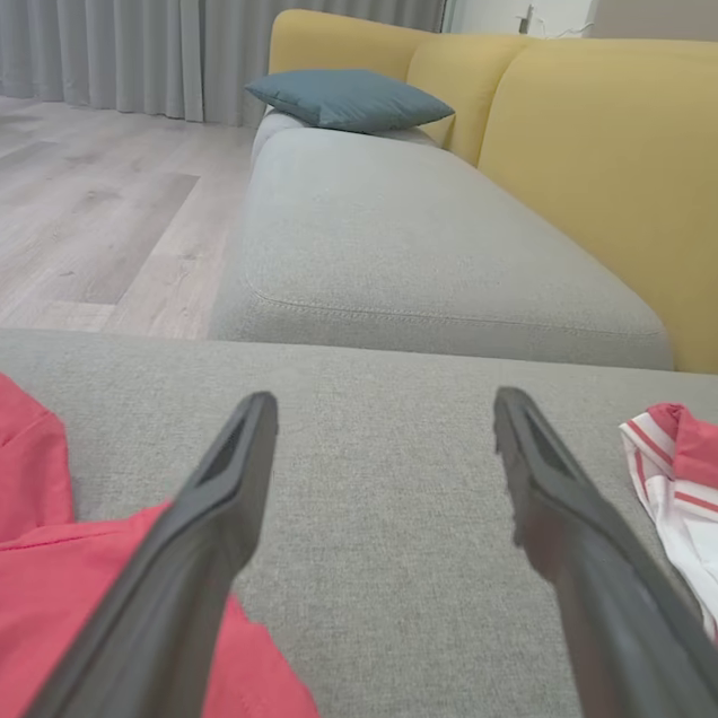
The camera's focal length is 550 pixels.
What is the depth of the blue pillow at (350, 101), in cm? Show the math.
Real size ≈ 54.6 cm
Endpoints: (262, 101), (440, 101)
Size in pixels = 440 - 262 = 178 px
Depth = focal length * real size / size in pixels = 550 * 54.6 / 178 = 168.7 cm
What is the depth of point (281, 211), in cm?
78.0
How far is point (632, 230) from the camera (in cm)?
84.4
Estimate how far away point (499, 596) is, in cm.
23.5
